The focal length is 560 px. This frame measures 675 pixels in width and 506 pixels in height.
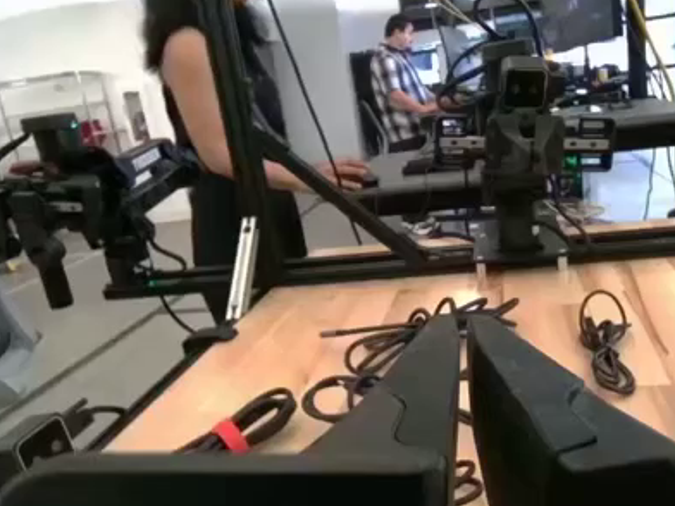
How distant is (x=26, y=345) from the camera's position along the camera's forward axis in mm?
1783

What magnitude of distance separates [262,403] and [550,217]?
0.50 metres

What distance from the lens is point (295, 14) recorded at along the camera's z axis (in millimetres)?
6004

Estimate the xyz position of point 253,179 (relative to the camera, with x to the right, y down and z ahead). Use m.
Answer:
(-0.113, -0.102, 0.801)

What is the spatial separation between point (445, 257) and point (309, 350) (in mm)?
258

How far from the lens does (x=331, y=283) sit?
2.695ft

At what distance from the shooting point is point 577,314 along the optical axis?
0.57 metres

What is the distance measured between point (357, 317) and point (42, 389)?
2.58 metres

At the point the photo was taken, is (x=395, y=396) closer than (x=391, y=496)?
No

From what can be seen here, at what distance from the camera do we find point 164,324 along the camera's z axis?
131.86 inches

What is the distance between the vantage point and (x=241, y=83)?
0.77m

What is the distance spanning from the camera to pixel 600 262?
69.9cm

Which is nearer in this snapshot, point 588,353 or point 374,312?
point 588,353

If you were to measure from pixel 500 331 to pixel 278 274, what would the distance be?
0.76m

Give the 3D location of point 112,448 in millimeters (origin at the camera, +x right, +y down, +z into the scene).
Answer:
(-187, 166, 506)

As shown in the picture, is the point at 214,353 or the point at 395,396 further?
the point at 214,353

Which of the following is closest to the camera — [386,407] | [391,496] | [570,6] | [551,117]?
[391,496]

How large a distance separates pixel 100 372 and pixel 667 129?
2.69 metres

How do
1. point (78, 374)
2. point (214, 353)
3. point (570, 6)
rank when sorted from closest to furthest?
point (214, 353)
point (570, 6)
point (78, 374)

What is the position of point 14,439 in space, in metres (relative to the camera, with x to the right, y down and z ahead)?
(-0.226, 0.133, 0.433)

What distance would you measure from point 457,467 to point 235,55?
60.3 centimetres

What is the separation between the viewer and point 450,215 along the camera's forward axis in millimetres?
1114

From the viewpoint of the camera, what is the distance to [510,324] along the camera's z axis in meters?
0.58
